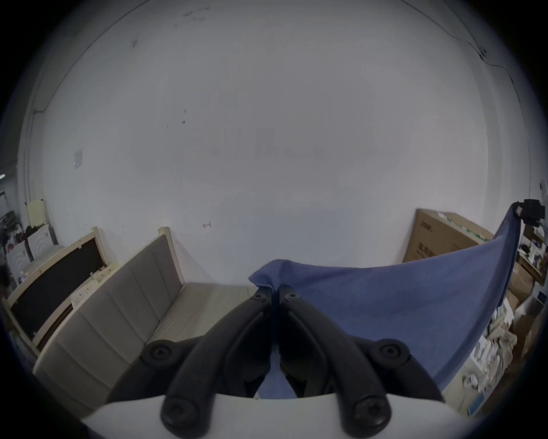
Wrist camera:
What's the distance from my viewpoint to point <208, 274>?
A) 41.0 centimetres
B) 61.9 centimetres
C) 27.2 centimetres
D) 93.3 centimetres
D
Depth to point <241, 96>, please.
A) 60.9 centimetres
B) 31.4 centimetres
A
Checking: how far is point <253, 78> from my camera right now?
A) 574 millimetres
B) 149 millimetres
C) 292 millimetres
A
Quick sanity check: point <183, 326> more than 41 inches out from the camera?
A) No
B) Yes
A
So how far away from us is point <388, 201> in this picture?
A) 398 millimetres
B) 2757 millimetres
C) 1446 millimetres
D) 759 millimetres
D
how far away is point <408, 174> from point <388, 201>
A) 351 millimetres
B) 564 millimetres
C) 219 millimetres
C
